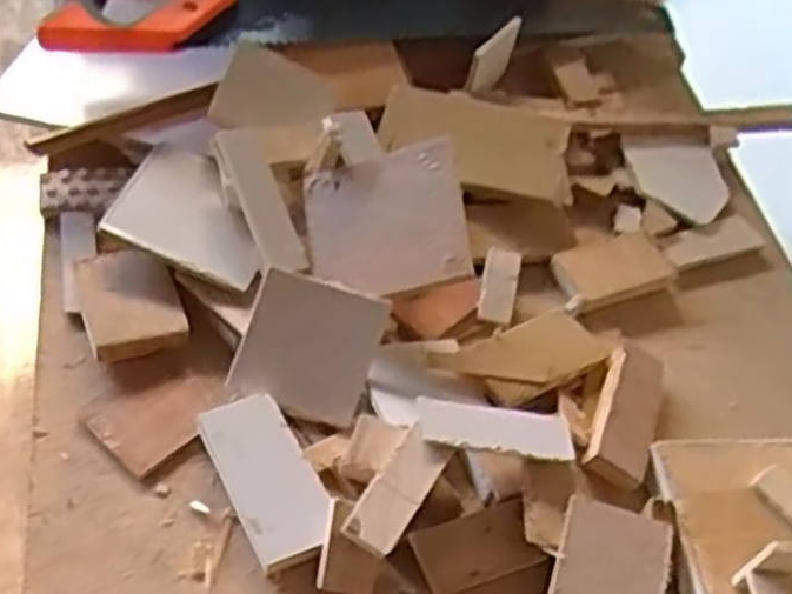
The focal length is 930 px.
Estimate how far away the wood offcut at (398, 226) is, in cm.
59.2
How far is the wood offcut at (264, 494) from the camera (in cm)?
52.9
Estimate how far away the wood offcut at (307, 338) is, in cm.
57.2
